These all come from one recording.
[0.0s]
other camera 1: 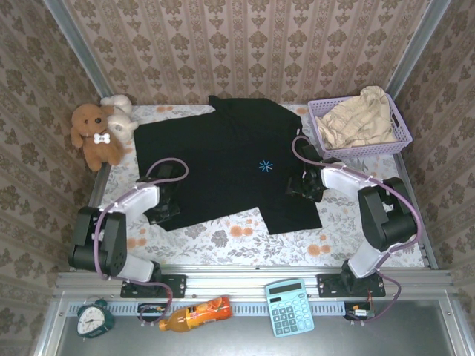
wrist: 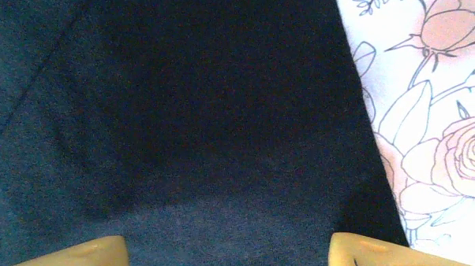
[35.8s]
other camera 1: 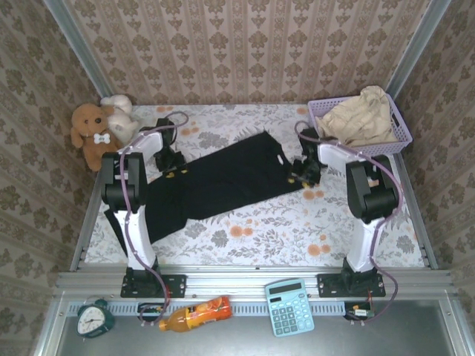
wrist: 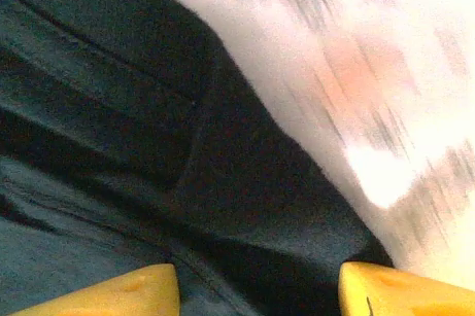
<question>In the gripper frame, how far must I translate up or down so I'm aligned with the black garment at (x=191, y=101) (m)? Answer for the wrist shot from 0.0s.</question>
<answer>Just 0.040 m up.</answer>
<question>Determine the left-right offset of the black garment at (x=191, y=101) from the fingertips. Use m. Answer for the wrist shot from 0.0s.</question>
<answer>Approximately 0.011 m left.</answer>
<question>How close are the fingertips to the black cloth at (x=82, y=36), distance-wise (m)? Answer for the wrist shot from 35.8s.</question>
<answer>0.066 m in a straight line.</answer>
